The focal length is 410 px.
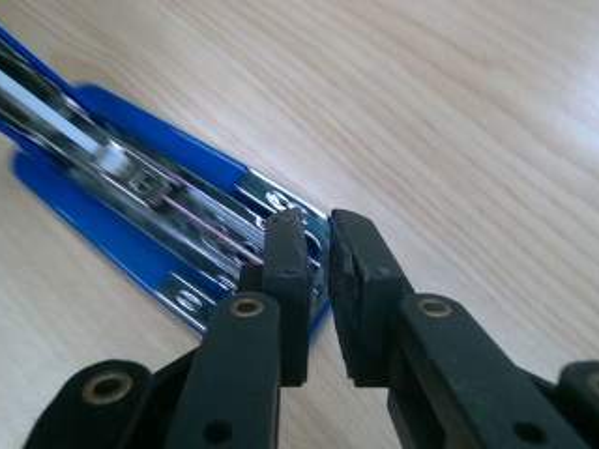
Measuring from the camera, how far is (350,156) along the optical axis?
0.542 ft

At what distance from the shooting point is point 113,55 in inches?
7.22

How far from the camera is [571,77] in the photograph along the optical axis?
0.179 m

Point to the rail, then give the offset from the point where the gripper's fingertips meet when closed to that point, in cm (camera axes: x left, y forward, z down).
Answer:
[120,169], offset (7.0, 3.3, -2.7)

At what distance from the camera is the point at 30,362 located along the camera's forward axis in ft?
0.447

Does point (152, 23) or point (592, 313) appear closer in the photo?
point (592, 313)

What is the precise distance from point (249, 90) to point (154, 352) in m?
0.113

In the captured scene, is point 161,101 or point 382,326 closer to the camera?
point 382,326

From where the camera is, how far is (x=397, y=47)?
185mm

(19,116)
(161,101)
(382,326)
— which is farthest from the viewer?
(161,101)

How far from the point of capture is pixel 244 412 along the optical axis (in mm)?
47

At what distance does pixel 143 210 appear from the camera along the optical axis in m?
0.145

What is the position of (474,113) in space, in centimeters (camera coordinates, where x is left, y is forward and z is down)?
(-7.3, 17.3, -4.7)

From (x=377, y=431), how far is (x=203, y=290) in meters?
0.071

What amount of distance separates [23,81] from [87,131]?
25mm

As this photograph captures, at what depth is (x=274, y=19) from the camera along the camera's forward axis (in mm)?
191

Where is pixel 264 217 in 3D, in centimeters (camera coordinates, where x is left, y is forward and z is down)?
(1.2, 13.7, -0.2)

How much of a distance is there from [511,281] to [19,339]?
6.92 inches
